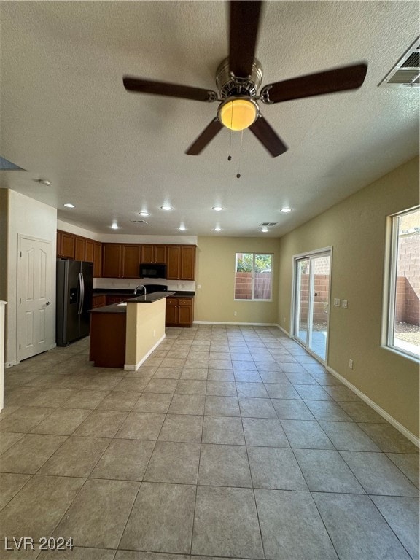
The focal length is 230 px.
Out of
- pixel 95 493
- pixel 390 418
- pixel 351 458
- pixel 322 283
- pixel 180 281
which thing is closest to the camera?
pixel 95 493

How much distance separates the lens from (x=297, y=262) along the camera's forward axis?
5.62 meters

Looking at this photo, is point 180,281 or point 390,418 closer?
point 390,418

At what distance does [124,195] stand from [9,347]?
293 cm

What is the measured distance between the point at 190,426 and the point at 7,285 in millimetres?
3375

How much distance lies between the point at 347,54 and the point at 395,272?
2174 mm

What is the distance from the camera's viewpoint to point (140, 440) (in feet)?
6.79

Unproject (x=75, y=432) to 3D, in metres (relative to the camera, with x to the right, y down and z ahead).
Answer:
(-1.24, 1.41, 2.13)

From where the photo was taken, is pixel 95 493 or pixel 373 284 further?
pixel 373 284

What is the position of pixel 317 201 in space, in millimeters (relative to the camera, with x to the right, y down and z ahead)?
(1679, -1224, 3609)

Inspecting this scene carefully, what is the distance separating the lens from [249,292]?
23.5 ft

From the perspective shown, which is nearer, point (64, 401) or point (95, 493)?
point (95, 493)

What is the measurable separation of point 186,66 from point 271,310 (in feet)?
21.4

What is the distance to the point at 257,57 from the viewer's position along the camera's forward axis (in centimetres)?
127

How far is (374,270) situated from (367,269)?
13cm

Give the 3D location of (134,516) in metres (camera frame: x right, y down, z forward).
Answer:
(-0.46, 1.44, 1.41)

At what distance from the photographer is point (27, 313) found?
382 centimetres

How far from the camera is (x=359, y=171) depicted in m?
2.57

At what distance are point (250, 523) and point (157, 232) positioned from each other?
6.28 meters

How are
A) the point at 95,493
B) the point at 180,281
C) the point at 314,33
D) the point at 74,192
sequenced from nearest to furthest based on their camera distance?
the point at 314,33, the point at 95,493, the point at 74,192, the point at 180,281

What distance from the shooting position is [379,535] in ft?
4.43

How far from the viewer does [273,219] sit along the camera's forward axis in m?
4.82

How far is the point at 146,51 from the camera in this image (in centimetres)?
125
